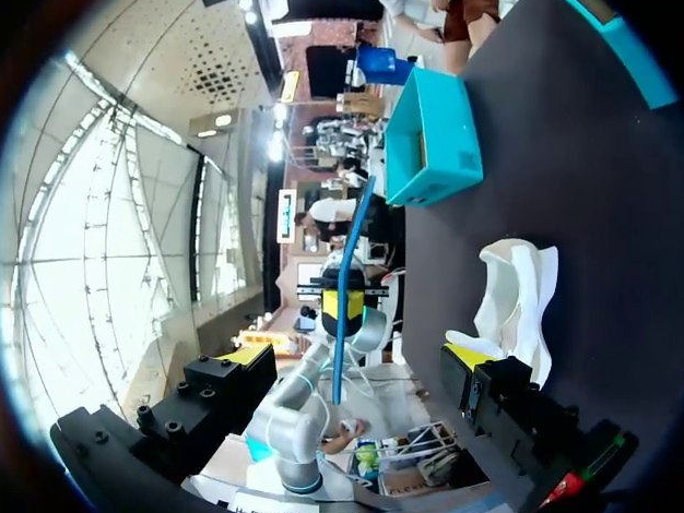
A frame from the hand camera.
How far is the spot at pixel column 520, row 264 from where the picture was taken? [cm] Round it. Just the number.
23
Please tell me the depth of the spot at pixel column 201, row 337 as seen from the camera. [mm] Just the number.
5056
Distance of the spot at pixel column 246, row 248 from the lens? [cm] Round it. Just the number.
728
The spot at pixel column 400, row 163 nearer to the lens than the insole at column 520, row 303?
No
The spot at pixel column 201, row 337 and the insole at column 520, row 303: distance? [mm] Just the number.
6620
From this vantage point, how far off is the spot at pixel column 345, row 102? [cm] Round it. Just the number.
452
